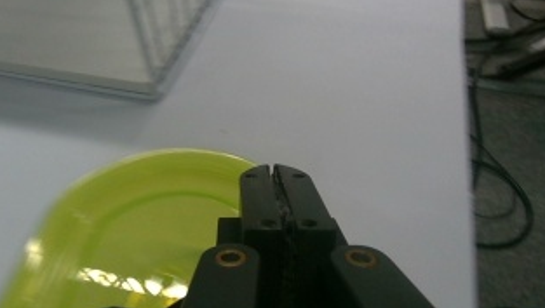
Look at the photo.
The point at (504,40) vs the point at (105,237): how much deeper into the scene is the first?
1.162 metres
How far back from the lens is the point at (422,60)?
0.289 metres
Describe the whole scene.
A black gripper reaches over a white table, with a shiny yellow-green dish below and to the left of it. A clear, box-like object stands at the top left. Past the table's right edge, dark cables lie on a grey floor.
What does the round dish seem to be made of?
Shiny plastic, it seems.
From the camera's point of view, is the green bowl located at (133,254) or the point at (35,23) farther away?
the point at (35,23)
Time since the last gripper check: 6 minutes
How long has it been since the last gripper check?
6 minutes
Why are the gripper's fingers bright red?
They aren't red; they're black.
